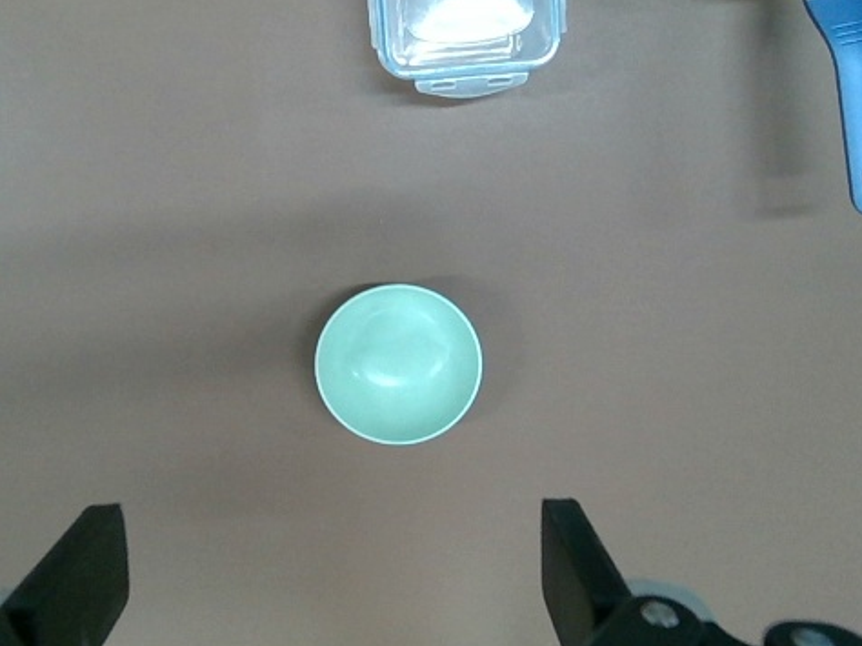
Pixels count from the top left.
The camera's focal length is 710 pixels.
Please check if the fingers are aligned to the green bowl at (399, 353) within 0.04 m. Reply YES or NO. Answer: NO
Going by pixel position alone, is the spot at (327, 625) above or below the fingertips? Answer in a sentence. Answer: In the photo, the spot at (327, 625) is below the fingertips.
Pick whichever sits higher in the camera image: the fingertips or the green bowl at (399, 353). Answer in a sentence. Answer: In the camera image, the green bowl at (399, 353) appears higher than the fingertips.
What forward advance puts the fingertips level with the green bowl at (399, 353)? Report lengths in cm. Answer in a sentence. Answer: Counting only the direction the gripper points, the green bowl at (399, 353) is ahead of the jaw tips by 43.2 cm.
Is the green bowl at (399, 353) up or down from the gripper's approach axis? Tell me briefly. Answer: Move the gripper down.
